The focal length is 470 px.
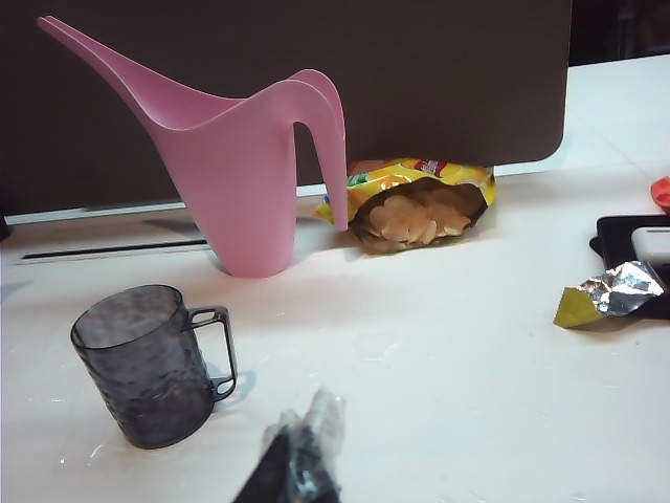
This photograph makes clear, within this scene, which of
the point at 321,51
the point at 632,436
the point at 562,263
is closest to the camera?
the point at 632,436

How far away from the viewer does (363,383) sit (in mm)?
385

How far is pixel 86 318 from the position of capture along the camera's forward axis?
1.150 feet

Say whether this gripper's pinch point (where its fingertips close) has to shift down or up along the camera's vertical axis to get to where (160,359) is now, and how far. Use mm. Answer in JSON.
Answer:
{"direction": "down", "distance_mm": 37}

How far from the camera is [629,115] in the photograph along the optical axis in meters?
0.873

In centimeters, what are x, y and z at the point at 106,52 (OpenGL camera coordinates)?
(-24.9, 20.9, -50.7)

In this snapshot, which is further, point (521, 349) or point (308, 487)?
point (521, 349)

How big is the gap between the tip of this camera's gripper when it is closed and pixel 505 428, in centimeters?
27.4

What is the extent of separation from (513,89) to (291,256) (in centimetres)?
36.1

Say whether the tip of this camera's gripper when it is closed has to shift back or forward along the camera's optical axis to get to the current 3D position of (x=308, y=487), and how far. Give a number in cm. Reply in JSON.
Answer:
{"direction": "back", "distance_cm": 1.8}

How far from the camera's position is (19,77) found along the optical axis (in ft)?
2.299

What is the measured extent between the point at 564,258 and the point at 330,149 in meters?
0.269

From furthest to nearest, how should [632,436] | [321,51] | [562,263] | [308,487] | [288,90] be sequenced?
[321,51] → [562,263] → [288,90] → [632,436] → [308,487]

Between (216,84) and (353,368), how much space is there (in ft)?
1.515

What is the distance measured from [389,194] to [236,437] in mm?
338

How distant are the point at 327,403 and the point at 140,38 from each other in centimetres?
55.6

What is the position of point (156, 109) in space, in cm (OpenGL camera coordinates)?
(-20.0, 15.2, -51.8)

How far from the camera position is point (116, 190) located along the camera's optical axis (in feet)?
2.574

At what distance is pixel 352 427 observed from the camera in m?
0.348

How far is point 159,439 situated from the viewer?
354 millimetres

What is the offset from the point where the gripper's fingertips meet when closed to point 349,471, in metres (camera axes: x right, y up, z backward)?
(0.014, -0.109, -0.221)

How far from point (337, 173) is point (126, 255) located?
0.361m

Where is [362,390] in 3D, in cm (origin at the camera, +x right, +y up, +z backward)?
(1.7, -11.1, -37.8)

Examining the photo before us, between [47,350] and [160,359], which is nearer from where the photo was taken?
[160,359]

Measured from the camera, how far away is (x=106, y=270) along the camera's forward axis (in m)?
0.636

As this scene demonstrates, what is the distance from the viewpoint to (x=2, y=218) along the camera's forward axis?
2.606 feet
